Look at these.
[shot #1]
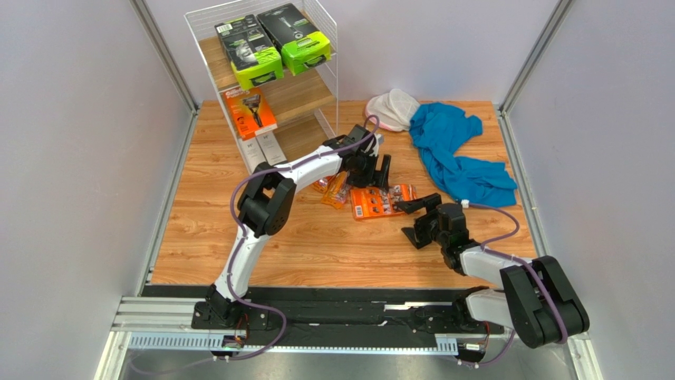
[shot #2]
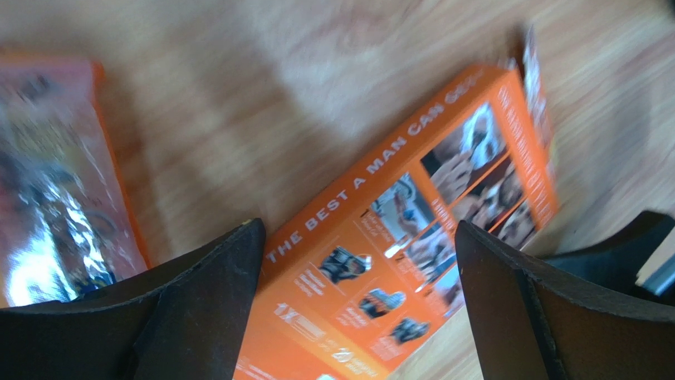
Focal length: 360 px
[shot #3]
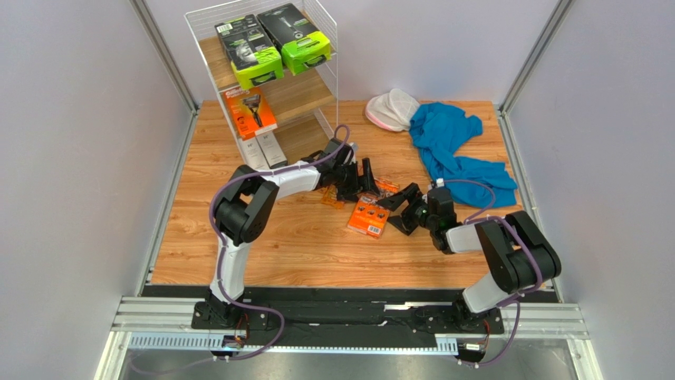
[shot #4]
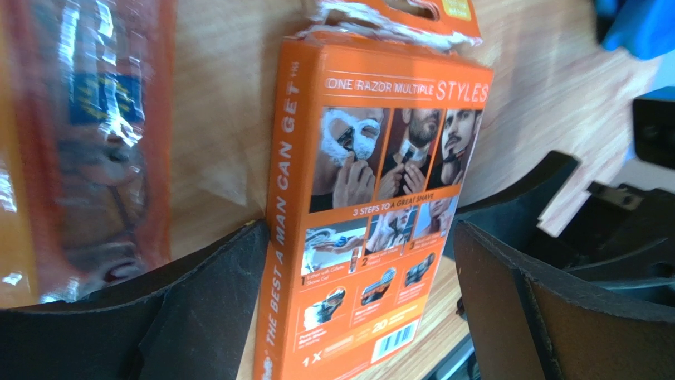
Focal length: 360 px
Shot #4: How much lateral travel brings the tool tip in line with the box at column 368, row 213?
right: 0.004 meters
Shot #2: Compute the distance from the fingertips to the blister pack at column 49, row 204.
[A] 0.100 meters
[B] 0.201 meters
A
